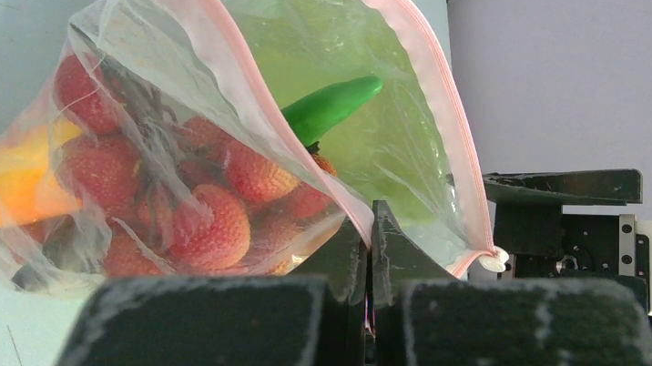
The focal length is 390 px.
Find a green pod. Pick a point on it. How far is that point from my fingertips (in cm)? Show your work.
Where the fingertips would meet: at (371, 213), depth ≈ 14.9 cm
Green pod: at (329, 105), depth ≈ 18.6 cm
Ahead = object depth - fingertip depth = 18.6 - 14.9 = 3.7 cm
Right of the fingertips ≈ -2.1 cm
Down from the fingertips ≈ -4.6 cm
Total distance = √(ahead² + right² + down²) = √(3.7² + (-2.1)² + (-4.6)²) = 6.3 cm
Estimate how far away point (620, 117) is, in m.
0.716
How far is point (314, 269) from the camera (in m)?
0.086
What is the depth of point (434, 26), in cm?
83.8
